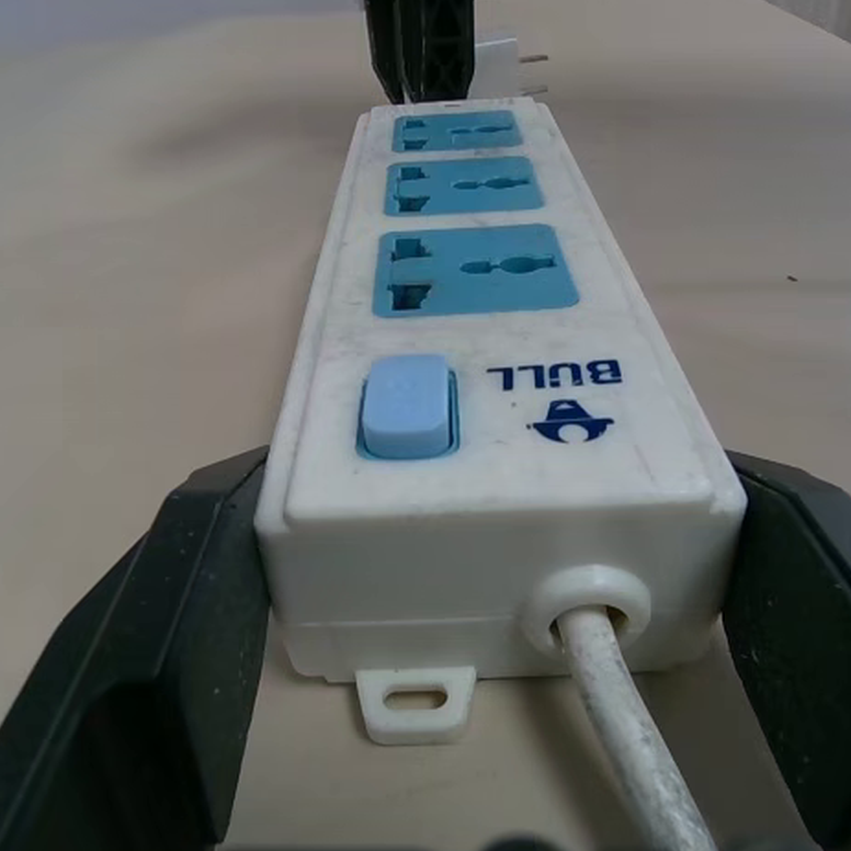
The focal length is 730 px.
Grasp planning: width of the light blue switch near (408, 386)?
0.4 inches.
